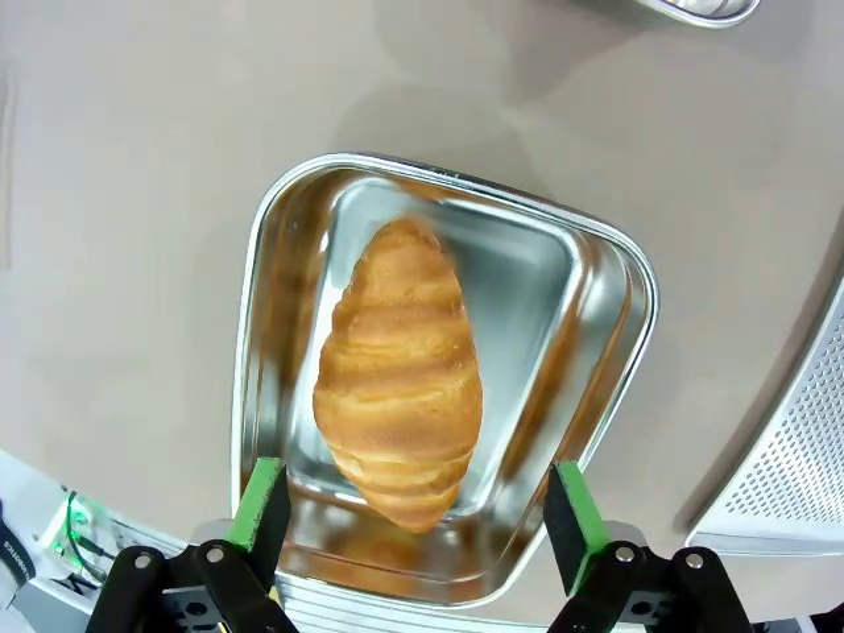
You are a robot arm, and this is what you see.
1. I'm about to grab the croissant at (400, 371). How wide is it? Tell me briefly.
About 6.3 centimeters across.
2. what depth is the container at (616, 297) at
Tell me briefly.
It's roughly 15.8 centimeters from the lens.
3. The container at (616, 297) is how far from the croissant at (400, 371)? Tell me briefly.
Just about 8.1 centimeters.
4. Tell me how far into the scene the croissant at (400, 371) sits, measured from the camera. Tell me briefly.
Looks like 16.9 centimeters.
